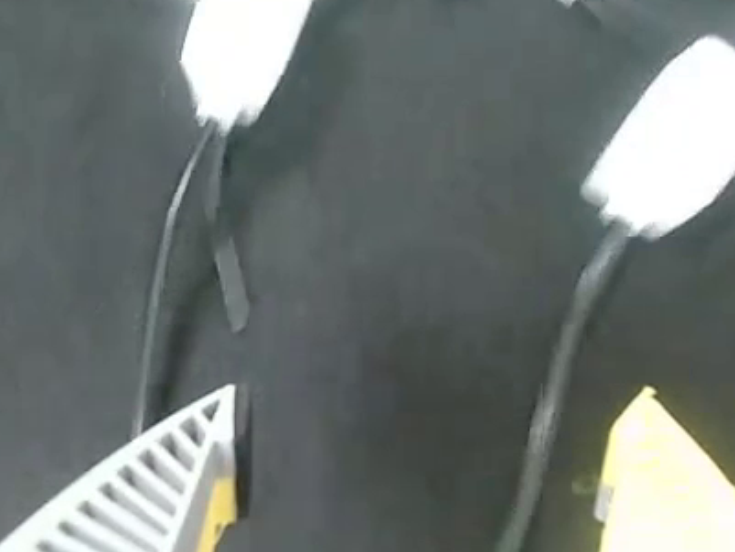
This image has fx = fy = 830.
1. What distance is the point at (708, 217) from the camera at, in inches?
Approx. 10.5 in.
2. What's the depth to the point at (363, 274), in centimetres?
Approx. 24.3 cm.
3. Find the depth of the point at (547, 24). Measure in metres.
Approx. 0.280 m.
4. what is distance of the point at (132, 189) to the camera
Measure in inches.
Approx. 9.4 in.
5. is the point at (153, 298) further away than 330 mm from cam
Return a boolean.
False
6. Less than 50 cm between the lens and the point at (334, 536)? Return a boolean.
True
